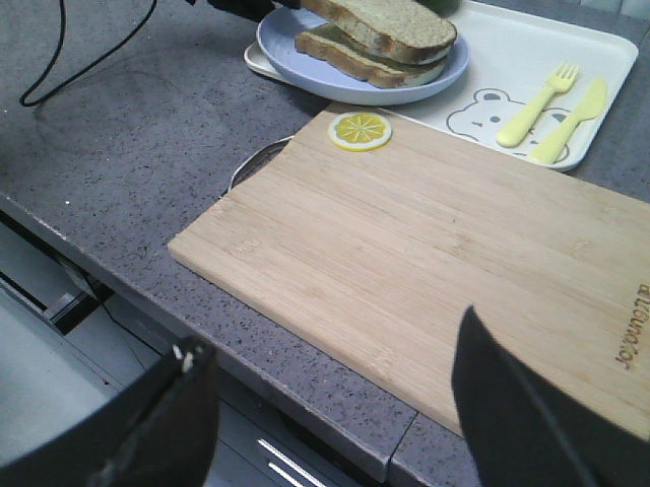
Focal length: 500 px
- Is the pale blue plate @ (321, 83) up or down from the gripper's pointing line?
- Up.
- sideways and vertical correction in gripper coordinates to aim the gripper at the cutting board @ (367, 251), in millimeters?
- Right by 29 millimeters / down by 72 millimeters.
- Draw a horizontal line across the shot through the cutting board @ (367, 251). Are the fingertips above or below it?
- Below.
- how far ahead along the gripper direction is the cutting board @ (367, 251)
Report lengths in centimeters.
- 24.2 centimeters.
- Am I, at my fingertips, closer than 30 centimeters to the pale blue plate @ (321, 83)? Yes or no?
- No.
